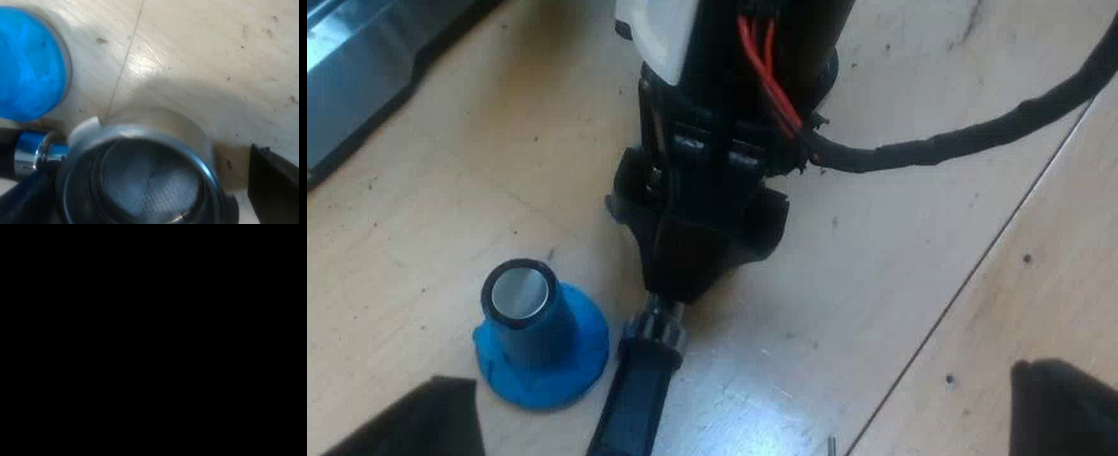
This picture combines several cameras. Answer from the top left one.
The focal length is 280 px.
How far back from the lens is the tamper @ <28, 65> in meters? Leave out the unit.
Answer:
0.112
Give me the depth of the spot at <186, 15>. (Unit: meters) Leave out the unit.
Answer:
0.109
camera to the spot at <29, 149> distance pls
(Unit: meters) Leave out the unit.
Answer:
0.125
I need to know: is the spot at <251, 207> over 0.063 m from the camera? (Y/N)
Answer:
Y
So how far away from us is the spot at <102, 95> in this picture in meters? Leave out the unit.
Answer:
0.129
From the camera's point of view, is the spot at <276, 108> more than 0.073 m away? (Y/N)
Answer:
Y
